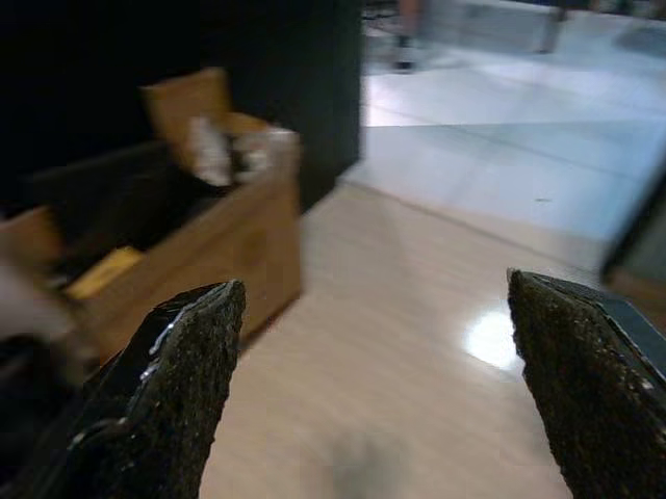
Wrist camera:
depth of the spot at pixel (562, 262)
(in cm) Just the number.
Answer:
105.9
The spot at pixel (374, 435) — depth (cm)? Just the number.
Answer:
78.7
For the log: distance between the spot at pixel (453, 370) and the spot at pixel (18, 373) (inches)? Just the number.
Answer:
31.7
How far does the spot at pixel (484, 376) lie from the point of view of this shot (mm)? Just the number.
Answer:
848
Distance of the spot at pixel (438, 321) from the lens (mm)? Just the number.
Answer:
925
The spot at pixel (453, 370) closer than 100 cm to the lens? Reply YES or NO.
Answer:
YES
